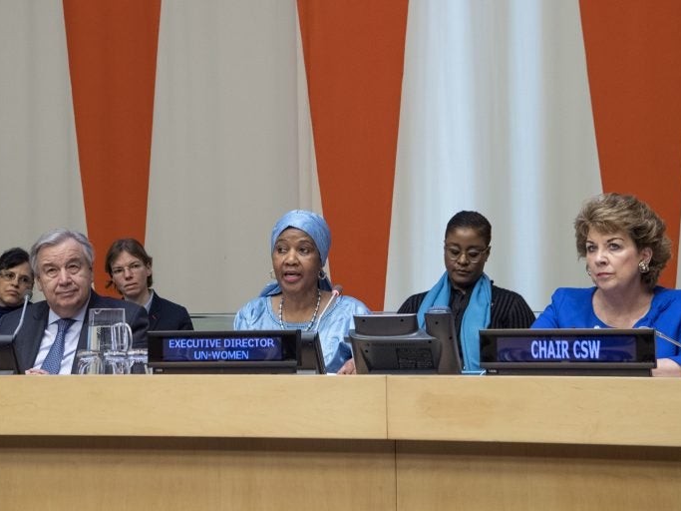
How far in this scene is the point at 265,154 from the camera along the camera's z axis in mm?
4207

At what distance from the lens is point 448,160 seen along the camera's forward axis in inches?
156

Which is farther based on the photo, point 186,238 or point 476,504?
point 186,238

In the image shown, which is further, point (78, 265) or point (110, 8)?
point (110, 8)

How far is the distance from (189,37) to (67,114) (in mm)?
689

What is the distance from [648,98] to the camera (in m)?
3.77

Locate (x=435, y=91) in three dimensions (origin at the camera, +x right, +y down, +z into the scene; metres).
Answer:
(0.40, -0.69, 3.99)

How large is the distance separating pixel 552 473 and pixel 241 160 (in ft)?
9.30

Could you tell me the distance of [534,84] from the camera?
3.89m

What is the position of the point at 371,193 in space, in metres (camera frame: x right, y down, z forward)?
(0.13, -0.26, 4.01)

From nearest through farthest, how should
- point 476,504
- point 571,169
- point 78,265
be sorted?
point 476,504, point 78,265, point 571,169

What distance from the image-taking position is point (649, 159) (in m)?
3.74

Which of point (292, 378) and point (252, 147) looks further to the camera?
point (252, 147)

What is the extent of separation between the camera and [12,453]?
6.24 feet

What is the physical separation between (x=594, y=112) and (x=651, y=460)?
246 cm

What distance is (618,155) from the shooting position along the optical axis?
3.78 meters

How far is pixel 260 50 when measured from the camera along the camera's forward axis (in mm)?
4235

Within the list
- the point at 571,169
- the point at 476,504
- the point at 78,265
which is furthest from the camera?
the point at 571,169

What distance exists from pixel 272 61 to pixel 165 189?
0.75 meters

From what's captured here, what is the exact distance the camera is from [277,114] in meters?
4.21

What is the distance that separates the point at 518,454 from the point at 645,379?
0.84ft

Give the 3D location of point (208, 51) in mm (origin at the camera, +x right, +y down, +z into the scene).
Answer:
(-596, -923, 4281)

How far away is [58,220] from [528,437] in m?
3.27
